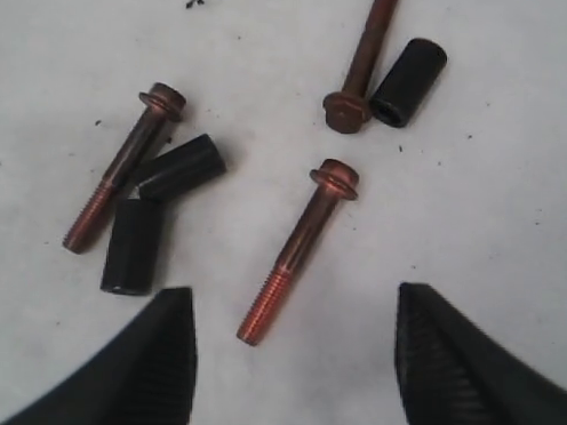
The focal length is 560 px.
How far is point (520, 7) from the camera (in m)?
0.248
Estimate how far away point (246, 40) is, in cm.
25.3
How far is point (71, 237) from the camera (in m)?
0.218
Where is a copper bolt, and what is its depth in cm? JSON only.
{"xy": [335, 177], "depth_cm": 21.1}
